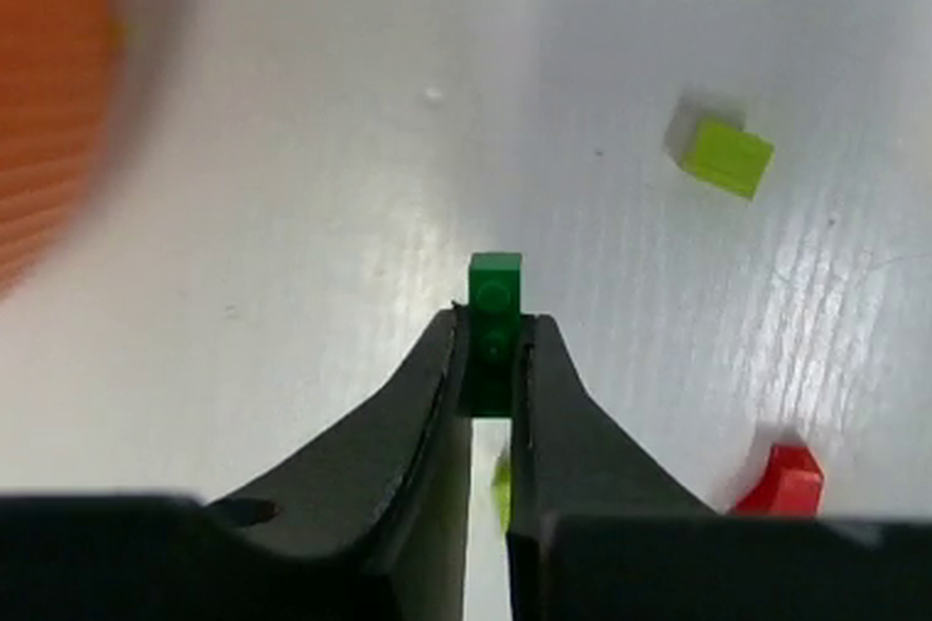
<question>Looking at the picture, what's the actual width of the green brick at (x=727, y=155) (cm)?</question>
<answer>1.6 cm</answer>
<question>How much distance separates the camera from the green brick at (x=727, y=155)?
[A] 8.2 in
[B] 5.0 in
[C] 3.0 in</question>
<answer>A</answer>
